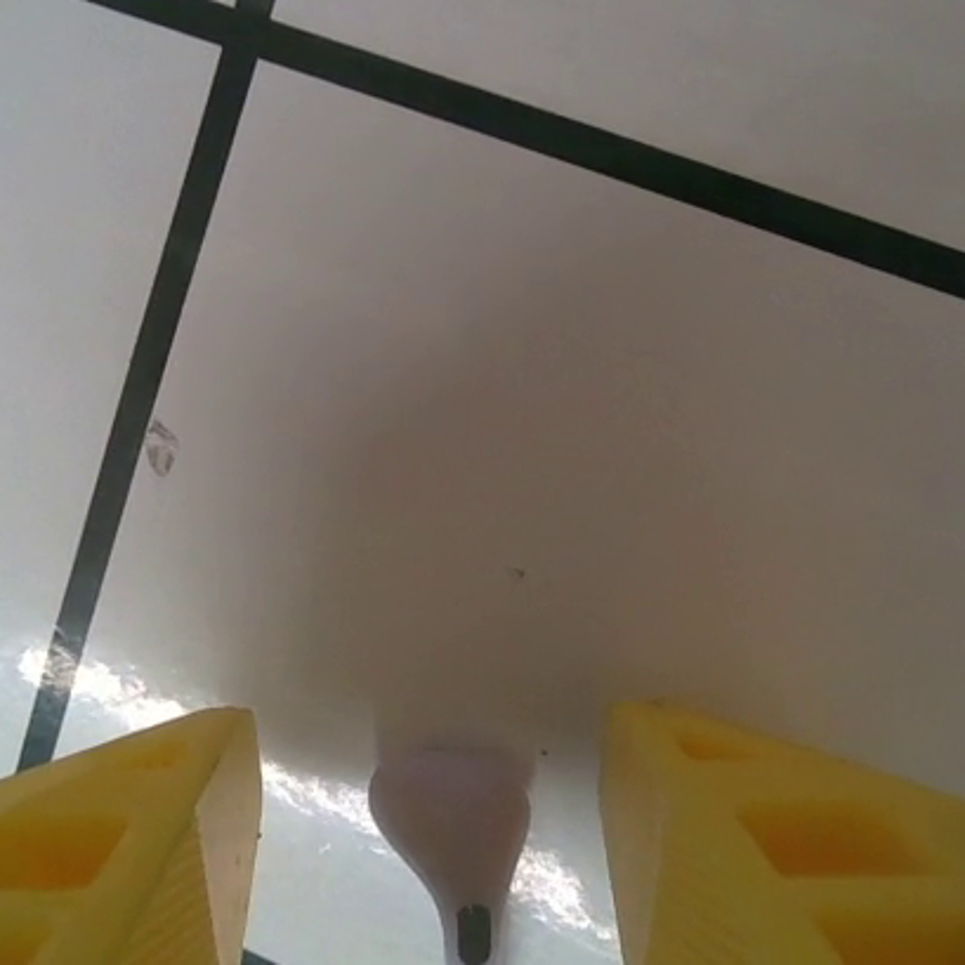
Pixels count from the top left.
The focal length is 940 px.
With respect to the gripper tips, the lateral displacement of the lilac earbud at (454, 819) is 0.3cm to the right.
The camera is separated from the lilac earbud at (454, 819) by 9.9cm.
